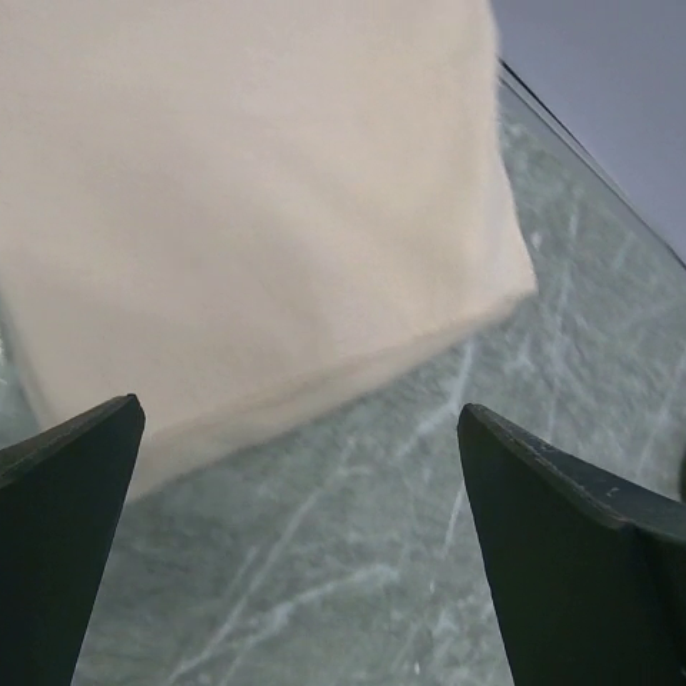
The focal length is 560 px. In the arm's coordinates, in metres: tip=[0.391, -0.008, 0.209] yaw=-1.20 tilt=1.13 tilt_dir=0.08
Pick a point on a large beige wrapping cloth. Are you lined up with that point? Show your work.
Large beige wrapping cloth: at (240, 203)
Where the gripper would land if lowered straight down: (181, 421)
Offset right in the picture ≈ 0.024 m
Offset up in the picture ≈ 0.104 m
Picture right, in the arm's axes = (cos(yaw), sin(yaw)) = (cos(-1.20), sin(-1.20)) = (0.362, -0.932)
Picture up, in the arm's axes = (-sin(yaw), cos(yaw)) = (0.932, 0.362)
Move = offset right × picture right + offset up × picture up = 0.024 × (0.362, -0.932) + 0.104 × (0.932, 0.362) = (0.106, 0.015) m
New position = tip + move = (0.391, -0.008) + (0.106, 0.015) = (0.497, 0.007) m
Distance to move = √(0.106² + 0.015²) = 0.107 m
Lined up (within 0.02 m)? 0.107 ≥ 0.02, so no
